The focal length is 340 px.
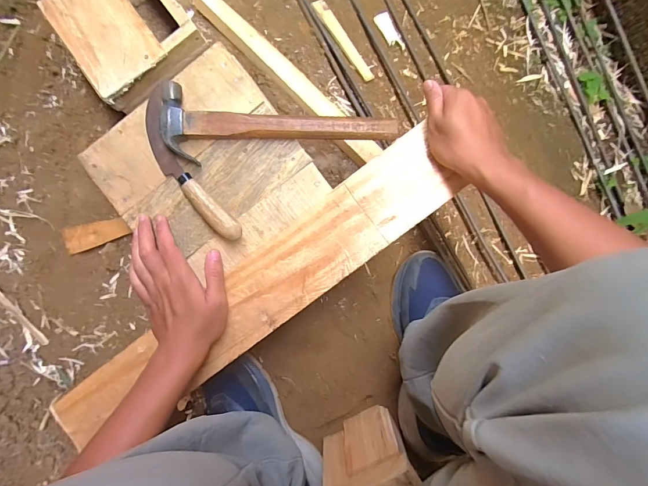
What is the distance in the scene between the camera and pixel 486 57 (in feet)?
1.982

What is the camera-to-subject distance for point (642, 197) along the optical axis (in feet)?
1.997

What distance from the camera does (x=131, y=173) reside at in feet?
1.392

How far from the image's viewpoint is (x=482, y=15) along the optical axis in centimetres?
60.5

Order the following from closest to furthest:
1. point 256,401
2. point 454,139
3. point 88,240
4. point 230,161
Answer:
point 454,139
point 230,161
point 256,401
point 88,240

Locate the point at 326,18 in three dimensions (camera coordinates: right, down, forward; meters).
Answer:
(0.004, -0.369, 0.554)

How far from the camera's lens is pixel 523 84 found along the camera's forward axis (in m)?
0.602

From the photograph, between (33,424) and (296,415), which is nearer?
(296,415)

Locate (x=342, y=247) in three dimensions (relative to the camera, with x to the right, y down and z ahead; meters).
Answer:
(0.023, 0.006, 0.422)

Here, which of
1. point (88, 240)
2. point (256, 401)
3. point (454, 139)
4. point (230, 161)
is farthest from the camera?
point (88, 240)

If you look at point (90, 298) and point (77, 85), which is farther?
point (90, 298)

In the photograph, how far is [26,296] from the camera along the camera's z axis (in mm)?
590

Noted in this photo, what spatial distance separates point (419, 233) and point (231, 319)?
331 mm

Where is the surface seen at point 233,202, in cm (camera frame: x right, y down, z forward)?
(-11.3, -5.1, 42.6)

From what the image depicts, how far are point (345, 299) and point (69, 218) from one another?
1.567 ft

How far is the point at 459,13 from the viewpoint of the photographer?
1.976 feet

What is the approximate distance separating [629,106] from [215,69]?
0.704m

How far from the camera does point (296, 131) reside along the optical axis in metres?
0.400

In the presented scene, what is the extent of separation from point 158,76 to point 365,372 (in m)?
0.510

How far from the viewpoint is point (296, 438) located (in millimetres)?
519

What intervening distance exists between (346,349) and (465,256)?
263 millimetres

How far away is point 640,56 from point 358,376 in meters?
0.715

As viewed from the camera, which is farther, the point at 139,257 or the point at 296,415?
the point at 296,415
